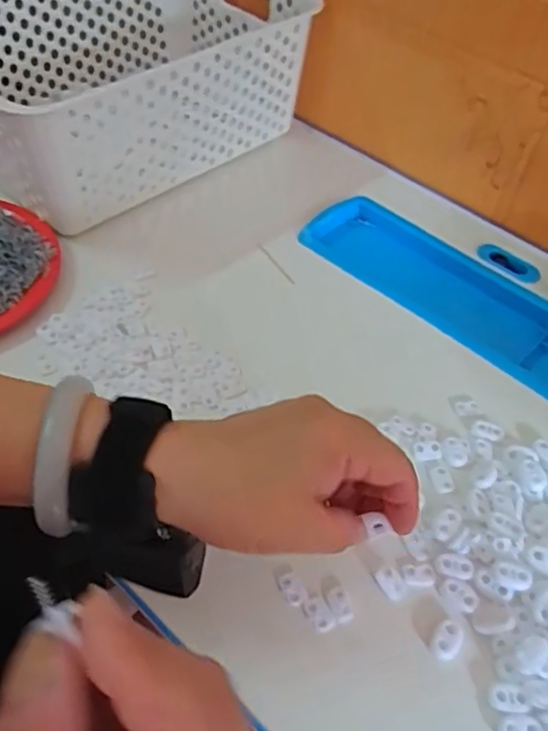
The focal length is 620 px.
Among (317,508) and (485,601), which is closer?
(317,508)

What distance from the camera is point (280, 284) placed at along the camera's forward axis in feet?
1.648

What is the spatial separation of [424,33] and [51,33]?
1.119 feet

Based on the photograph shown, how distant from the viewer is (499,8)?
1.582ft

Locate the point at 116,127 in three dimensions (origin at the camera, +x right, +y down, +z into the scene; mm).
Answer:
(-117, -174, 479)

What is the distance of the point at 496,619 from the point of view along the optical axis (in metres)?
0.322

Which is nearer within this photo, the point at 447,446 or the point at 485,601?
the point at 485,601

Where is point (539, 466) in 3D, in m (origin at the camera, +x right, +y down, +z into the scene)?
(0.167, 0.064, 0.385)

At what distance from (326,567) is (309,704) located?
74 mm

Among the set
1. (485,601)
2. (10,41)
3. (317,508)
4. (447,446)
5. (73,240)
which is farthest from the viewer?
(10,41)

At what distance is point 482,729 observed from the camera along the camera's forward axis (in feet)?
0.956

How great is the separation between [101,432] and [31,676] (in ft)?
0.412

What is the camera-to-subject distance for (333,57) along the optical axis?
1.990ft

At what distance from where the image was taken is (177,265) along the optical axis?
0.508 meters

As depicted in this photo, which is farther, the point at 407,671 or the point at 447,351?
the point at 447,351

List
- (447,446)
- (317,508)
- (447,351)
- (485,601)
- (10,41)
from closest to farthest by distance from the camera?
(317,508), (485,601), (447,446), (447,351), (10,41)

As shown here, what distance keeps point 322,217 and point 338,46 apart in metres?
0.162

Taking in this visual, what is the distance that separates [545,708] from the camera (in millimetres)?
288

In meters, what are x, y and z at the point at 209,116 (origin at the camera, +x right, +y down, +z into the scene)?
(-0.054, -0.205, 0.544)

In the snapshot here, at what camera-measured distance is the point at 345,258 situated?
0.562 m

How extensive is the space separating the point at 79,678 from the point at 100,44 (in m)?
0.656

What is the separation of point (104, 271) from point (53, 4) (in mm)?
282

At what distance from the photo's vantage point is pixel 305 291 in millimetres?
500
